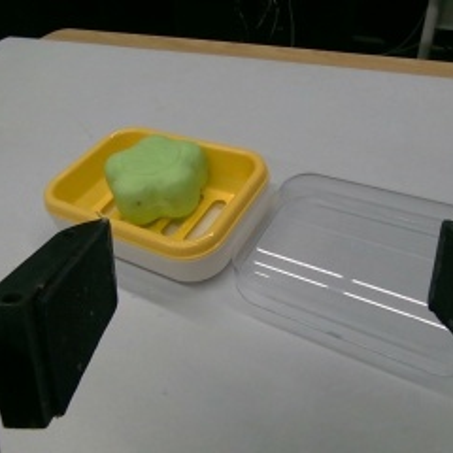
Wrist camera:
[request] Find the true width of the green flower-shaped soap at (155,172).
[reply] 6.1 cm
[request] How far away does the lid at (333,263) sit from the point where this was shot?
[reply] 23.9 cm
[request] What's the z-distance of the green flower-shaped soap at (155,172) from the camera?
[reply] 24.5 cm
